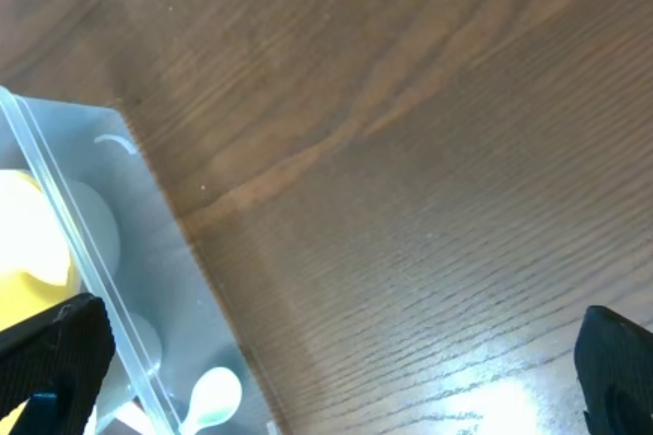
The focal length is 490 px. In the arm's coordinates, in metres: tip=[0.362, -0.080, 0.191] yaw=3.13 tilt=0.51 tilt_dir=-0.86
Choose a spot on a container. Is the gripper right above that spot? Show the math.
Container: at (155, 297)
Going straight down, the gripper lands at: (458, 205)
Gap right in the picture ~ -0.216 m
Gap up in the picture ~ -0.081 m
Picture right, in the arm's axes = (cos(yaw), sin(yaw)) = (cos(3.13), sin(3.13)) = (-1.000, 0.012)
Picture up, in the arm's axes = (-sin(yaw), cos(yaw)) = (-0.012, -1.000)
Move = gap right * picture right + gap up * picture up = -0.216 * (-1.000, 0.012) + (-0.081) * (-0.012, -1.000) = (0.217, 0.078) m
New position = tip + move = (0.362, -0.080) + (0.217, 0.078) = (0.579, -0.002) m
Length of the move = sqrt(0.217**2 + 0.078**2) = 0.231 m
Lined up (within 0.02 m)? 0.231 >= 0.02, so no
